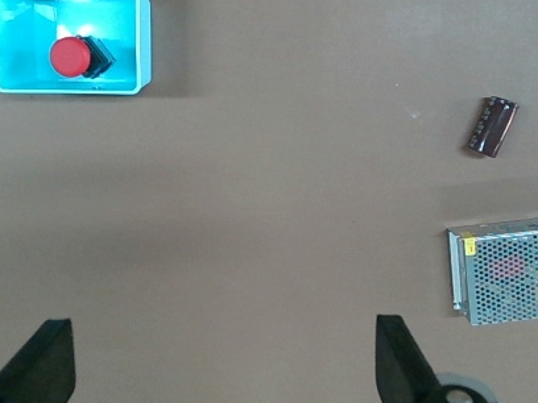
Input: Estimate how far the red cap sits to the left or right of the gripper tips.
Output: Left: 0.168 m.
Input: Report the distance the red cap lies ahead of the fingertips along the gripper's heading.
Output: About 0.323 m.
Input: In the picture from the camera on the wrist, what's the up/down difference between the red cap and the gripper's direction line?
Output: Up: 0.113 m.
